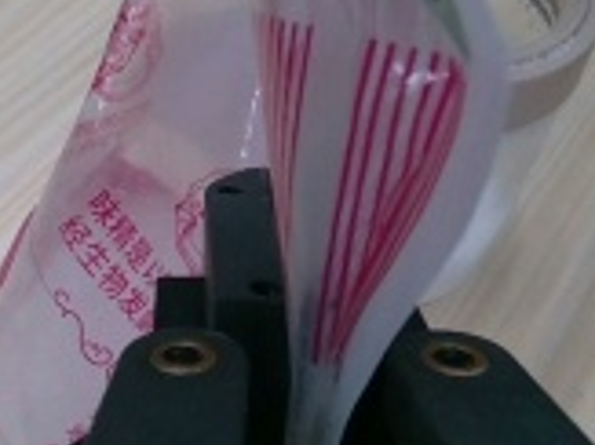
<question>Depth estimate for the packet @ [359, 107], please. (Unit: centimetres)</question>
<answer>About 7.7 centimetres from the camera.</answer>
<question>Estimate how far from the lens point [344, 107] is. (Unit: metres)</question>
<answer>0.078 metres or so.</answer>
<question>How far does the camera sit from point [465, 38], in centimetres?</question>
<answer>It's roughly 7.2 centimetres from the lens.</answer>
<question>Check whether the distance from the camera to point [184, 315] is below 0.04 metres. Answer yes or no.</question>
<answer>no</answer>
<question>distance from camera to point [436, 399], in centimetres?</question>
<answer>Roughly 7.3 centimetres.</answer>
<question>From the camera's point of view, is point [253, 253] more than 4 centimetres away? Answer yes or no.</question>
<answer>yes</answer>
